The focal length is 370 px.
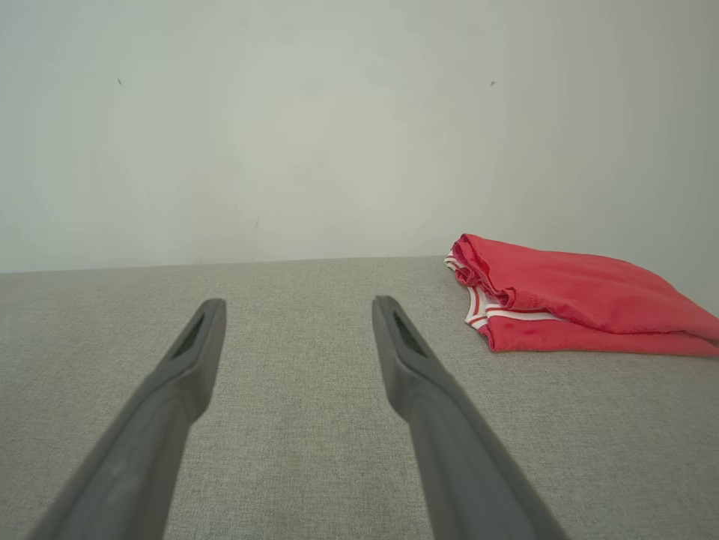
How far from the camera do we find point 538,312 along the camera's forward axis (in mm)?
325

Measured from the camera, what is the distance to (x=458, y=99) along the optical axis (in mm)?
582

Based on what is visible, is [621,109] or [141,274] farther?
[621,109]

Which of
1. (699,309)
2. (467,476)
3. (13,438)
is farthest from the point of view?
(699,309)

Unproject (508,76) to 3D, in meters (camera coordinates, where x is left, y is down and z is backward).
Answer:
(-0.214, -0.280, -0.575)

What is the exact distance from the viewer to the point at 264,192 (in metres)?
0.62

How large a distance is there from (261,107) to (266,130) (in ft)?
0.11

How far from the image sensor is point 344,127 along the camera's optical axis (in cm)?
58.7

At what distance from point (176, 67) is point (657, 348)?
2.206 ft

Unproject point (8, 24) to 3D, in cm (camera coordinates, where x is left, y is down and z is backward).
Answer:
(53.4, -38.0, -49.5)

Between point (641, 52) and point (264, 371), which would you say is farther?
point (641, 52)

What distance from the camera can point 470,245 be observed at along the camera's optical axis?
16.54 inches

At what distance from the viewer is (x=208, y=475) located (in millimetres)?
202

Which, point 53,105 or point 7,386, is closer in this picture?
point 7,386

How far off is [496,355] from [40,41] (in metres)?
0.76

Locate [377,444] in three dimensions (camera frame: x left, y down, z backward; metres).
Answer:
(-0.011, 0.110, -0.226)

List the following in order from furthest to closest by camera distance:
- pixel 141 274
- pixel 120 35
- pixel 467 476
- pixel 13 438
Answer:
pixel 120 35 > pixel 141 274 > pixel 13 438 > pixel 467 476

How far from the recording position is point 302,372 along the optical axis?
277 mm

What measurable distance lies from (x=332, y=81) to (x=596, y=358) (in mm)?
490

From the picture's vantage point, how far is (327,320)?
33.9 centimetres

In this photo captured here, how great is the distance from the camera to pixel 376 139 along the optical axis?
59.7 centimetres

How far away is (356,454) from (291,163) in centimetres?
49.2

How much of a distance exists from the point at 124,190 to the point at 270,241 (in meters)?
0.27
